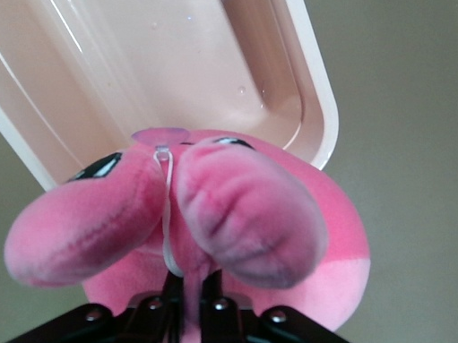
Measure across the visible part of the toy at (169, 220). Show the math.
True span ≈ 14.1 cm
Edges: (56, 187), (367, 279)
Span in pixels = sqrt((367 - 56)^2 + (279 - 187)^2) = 324 px
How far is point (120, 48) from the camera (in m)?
0.371
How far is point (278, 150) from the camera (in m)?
0.183
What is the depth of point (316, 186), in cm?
16.8
